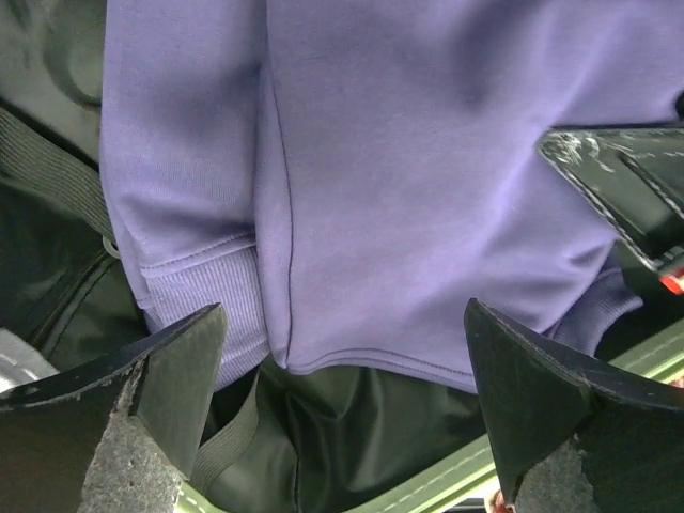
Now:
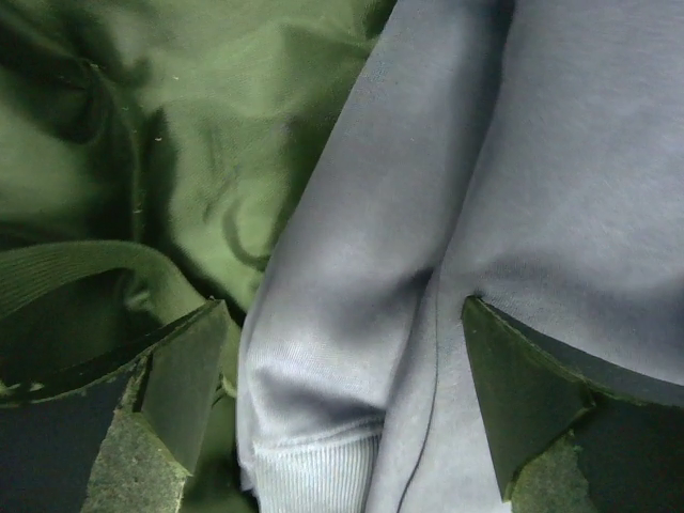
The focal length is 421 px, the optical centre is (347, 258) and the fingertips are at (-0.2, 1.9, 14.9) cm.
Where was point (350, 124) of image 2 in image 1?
out of view
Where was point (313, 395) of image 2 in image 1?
[186, 215]
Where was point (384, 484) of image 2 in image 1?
[270, 277]
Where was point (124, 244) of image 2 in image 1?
out of view
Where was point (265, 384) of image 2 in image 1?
[136, 209]
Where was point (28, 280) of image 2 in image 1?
out of view
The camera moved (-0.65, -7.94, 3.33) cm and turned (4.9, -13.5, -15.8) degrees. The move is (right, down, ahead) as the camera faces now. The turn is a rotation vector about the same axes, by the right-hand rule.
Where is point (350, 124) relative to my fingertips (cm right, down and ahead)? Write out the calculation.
In image 1: out of view, so can't triangulate
Depth ≈ 13.6 cm
Right of the camera = (x - centre x) × depth / focal length = (350 - 347) × 13.6 / 421 = 0.1 cm
Down from the camera = (y - centre y) × depth / focal length = (124 - 258) × 13.6 / 421 = -4.3 cm
From the fingertips = (right, down, depth) - fingertips = (0.1, -4.3, 13.6) - (-0.2, 1.9, 14.9) = (0.3, -6.2, -1.3) cm
Would closing now pinch that exact spot? no
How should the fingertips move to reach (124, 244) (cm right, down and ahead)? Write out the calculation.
In image 1: out of view, so can't triangulate
Depth ≈ 16.3 cm
Right of the camera = (x - centre x) × depth / focal length = (124 - 347) × 16.3 / 421 = -8.6 cm
Down from the camera = (y - centre y) × depth / focal length = (244 - 258) × 16.3 / 421 = -0.5 cm
From the fingertips = (right, down, depth) - fingertips = (-8.6, -0.5, 16.3) - (-0.2, 1.9, 14.9) = (-8.4, -2.4, 1.4) cm
Would closing now pinch that exact spot? no
